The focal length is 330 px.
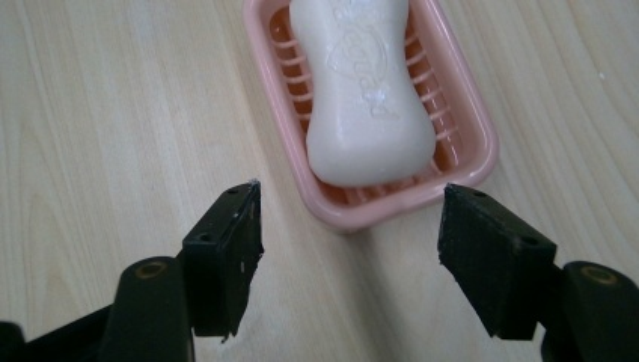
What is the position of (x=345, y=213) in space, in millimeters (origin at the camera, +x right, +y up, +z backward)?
(11, -13, -131)

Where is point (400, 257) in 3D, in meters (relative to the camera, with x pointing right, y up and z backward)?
(0.039, -0.037, -0.158)

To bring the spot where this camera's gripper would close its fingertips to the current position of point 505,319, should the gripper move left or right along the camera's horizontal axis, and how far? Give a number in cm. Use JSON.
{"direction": "right", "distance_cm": 3.2}

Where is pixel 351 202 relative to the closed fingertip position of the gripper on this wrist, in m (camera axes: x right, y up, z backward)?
(0.005, -0.003, -0.023)

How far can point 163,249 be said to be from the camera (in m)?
0.164

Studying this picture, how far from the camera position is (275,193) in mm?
165

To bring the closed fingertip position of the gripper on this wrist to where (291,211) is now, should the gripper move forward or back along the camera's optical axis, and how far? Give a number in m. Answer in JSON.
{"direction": "forward", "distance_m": 0.051}

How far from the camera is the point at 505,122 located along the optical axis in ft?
0.545

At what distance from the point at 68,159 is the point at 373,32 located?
0.553 ft

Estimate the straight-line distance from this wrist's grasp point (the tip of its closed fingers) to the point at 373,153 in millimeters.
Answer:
22

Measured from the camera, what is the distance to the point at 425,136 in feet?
0.404

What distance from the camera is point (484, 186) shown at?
16.2cm

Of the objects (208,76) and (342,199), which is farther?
(208,76)

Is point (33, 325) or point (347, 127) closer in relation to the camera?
point (347, 127)

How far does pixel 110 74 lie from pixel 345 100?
0.465ft

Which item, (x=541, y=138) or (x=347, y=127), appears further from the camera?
(x=541, y=138)

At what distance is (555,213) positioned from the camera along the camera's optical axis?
0.159 meters

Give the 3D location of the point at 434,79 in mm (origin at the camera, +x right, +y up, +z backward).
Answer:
(53, 47, -150)

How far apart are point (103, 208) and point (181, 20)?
0.365 feet

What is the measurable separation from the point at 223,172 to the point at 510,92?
0.153 meters

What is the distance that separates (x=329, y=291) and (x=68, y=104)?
0.173 metres

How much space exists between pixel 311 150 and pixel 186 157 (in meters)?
0.078

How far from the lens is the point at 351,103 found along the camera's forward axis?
0.121 m

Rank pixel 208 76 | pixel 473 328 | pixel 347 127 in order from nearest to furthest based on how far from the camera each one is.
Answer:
pixel 347 127 → pixel 473 328 → pixel 208 76

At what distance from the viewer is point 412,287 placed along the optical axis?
0.156 m

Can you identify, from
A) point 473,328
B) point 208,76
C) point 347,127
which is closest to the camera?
point 347,127

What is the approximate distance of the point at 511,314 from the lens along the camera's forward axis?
70 mm
